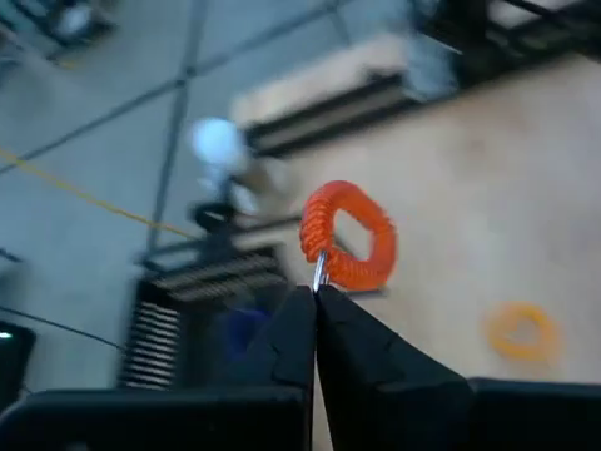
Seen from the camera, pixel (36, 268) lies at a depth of 2.45 metres.
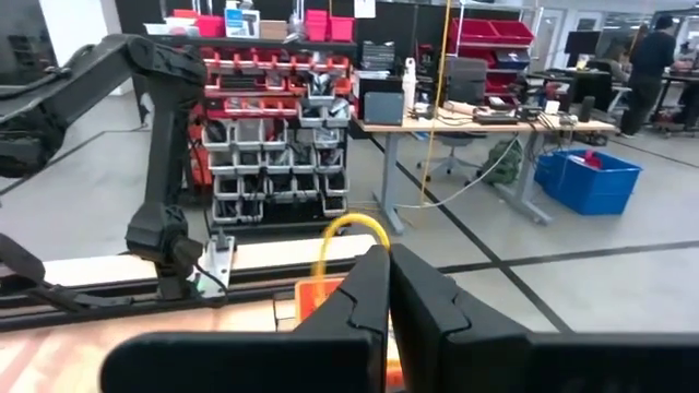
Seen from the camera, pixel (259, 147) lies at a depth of 2.06 metres.
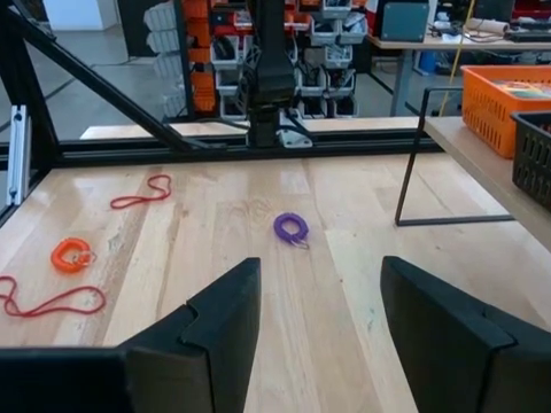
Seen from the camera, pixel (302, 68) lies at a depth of 2.20 metres.
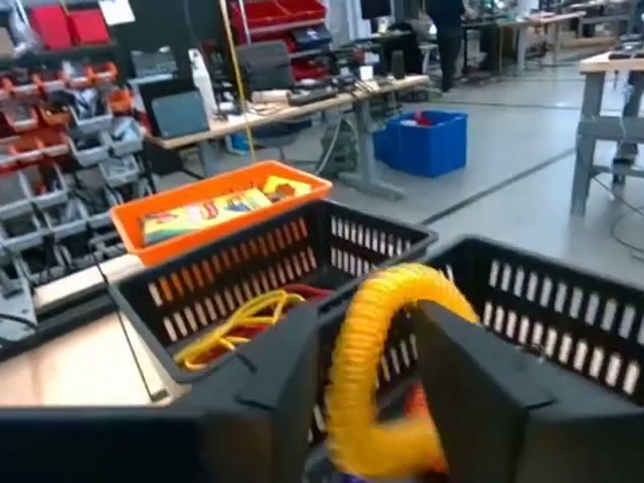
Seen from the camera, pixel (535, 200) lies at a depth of 2.64 metres.
